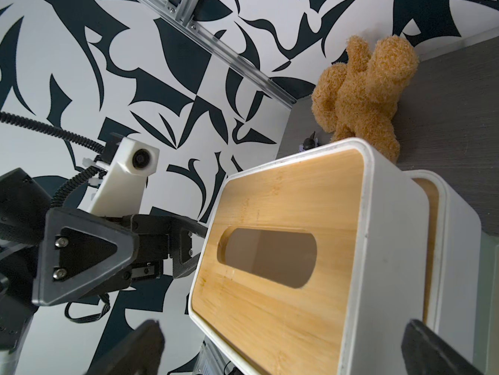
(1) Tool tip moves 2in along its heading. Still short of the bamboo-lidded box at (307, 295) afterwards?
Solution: No.
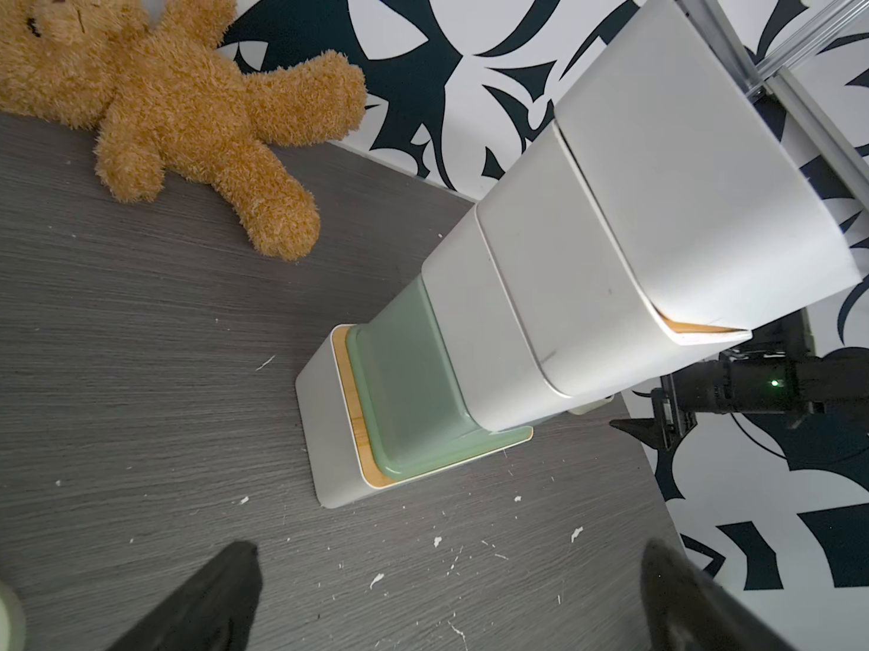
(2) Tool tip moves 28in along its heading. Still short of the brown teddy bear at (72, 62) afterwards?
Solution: No.
